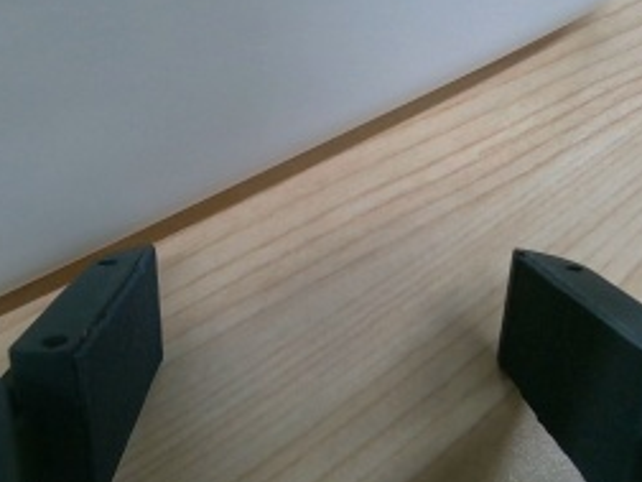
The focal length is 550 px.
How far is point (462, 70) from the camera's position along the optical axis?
13.2 cm

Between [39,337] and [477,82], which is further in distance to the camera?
[477,82]

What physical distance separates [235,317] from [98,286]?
1.42 inches

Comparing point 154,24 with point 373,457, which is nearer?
point 154,24

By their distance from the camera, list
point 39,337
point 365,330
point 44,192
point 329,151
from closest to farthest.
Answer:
point 39,337, point 44,192, point 365,330, point 329,151

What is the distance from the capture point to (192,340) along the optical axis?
10.4 cm

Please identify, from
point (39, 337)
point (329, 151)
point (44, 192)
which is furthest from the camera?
point (329, 151)

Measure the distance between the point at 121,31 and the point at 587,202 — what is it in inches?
4.11

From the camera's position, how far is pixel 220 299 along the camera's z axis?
10.9cm

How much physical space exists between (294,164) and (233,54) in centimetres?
4.4

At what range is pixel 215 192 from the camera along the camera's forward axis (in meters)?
0.110

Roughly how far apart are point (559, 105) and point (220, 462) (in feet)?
0.382

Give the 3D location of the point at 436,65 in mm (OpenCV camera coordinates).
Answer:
(25, -38, 123)

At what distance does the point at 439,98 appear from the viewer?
0.466 feet

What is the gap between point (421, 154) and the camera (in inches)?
5.21

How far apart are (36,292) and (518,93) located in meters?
0.123

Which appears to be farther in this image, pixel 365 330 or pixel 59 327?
pixel 365 330

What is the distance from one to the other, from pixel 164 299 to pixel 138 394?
0.030 metres

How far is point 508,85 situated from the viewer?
14.6 cm

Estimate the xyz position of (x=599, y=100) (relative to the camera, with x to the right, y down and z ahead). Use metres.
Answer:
(0.070, -0.035, 0.146)

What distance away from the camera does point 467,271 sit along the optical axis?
4.59 inches

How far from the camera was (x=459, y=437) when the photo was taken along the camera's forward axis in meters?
0.099

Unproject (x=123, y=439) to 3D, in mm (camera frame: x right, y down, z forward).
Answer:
(-27, 27, 73)
